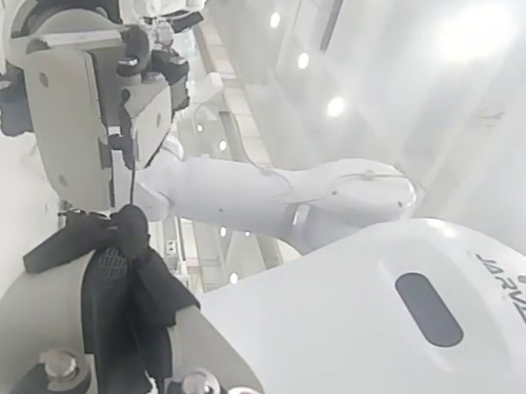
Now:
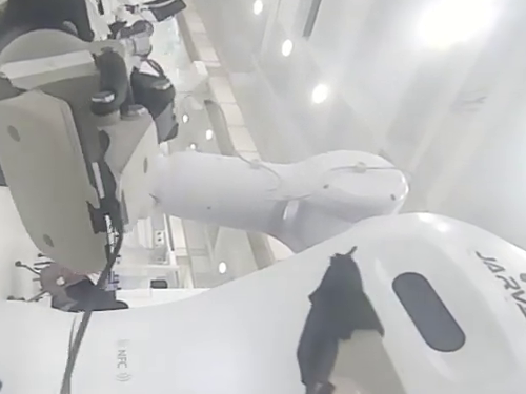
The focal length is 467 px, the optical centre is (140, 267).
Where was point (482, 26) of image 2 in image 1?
[500, 42]
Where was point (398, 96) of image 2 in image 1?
[414, 110]
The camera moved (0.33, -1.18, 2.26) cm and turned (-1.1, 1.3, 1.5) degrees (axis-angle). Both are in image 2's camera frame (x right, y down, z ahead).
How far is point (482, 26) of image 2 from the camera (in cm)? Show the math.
In image 1: (500, 42)
Lens distortion: small
Corrected for the turn = (500, 42) rotated by (1.1, -1.3, -1.5) degrees = (481, 26)
Parallax in x = 481 − 482 = -1 px, too small to triangulate
Depth by eye ≈ 391.8 cm
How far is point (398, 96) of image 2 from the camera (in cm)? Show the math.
In image 1: (414, 110)
Lens distortion: small
Corrected for the turn = (414, 110) rotated by (1.1, -1.3, -1.5) degrees = (397, 95)
Parallax in x = 397 − 398 = -1 px, too small to triangulate
Depth by eye ≈ 463.1 cm
